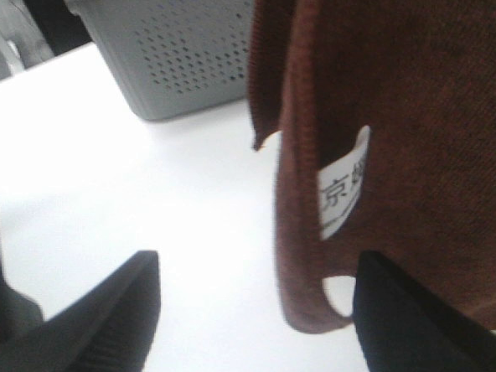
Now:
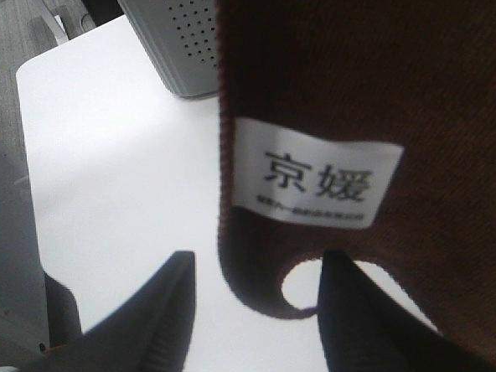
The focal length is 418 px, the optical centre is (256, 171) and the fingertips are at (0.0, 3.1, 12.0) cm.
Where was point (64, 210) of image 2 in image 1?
[29, 227]
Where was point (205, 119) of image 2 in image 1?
[171, 139]
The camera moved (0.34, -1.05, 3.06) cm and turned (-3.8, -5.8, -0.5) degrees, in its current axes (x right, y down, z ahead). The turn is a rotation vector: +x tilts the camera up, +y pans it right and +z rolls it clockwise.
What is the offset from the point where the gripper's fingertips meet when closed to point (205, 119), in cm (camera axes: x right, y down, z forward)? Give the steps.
In image 1: (171, 139)
Lens distortion: small
Without the rotation = (171, 139) rotated by (3.8, 5.8, 0.5) degrees = (214, 111)
Parallax in x = 214 - 205 = 9 px, too small to triangulate
Depth ≈ 36.3 cm
Right of the camera = (x - centre x) * depth / focal length = (205 - 256) * 36.3 / 418 = -4.4 cm
Down from the camera = (y - centre y) * depth / focal length = (119 - 171) * 36.3 / 418 = -4.5 cm
Offset = (right, down, depth) - fingertips = (-4.4, -4.5, 36.3) - (0.0, 3.1, 12.0) = (-4.4, -7.6, 24.3) cm
Would the fingertips close on that exact spot? no
